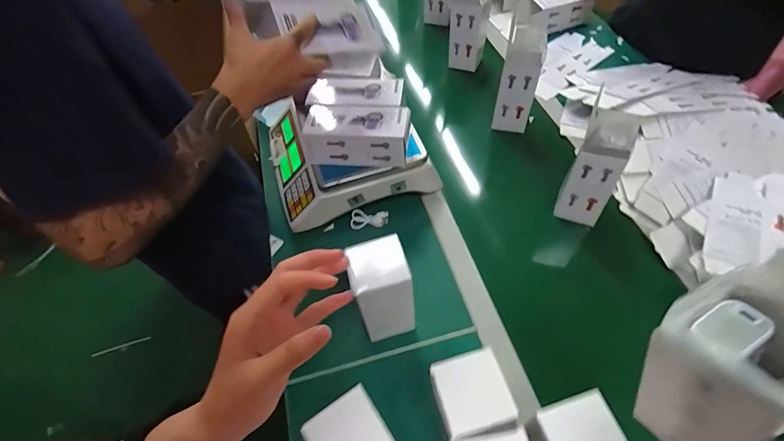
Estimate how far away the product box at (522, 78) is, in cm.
82.1
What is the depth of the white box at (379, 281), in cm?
56.3
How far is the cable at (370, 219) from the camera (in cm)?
74.9
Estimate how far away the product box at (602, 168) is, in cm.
67.2
